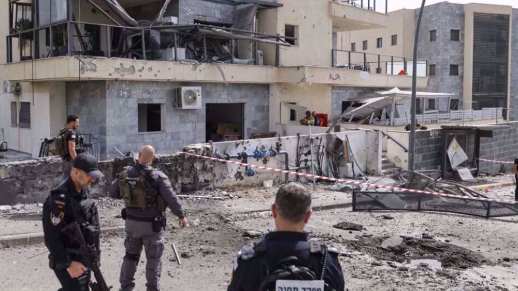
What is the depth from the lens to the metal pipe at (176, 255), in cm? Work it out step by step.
Edge pixels: (172, 242), (180, 264)
Actual size parallel to the image plane ≈ 32.3 cm
Size in pixels = sqrt((180 - 172)^2 + (264 - 242)^2) = 23 px
Focal length ≈ 560 px
Distance = focal length * actual size / size in pixels = 560 * 32.3 / 23 = 786.4 cm
